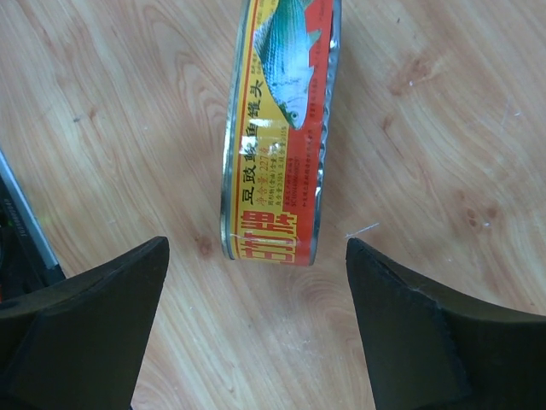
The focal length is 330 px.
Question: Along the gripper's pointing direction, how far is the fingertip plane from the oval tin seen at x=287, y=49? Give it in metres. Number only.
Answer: 0.065

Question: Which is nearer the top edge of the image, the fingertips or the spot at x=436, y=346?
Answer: The fingertips.

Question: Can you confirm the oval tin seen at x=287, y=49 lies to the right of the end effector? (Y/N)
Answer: Y.

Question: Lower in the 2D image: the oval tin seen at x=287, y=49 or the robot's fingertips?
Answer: The robot's fingertips.

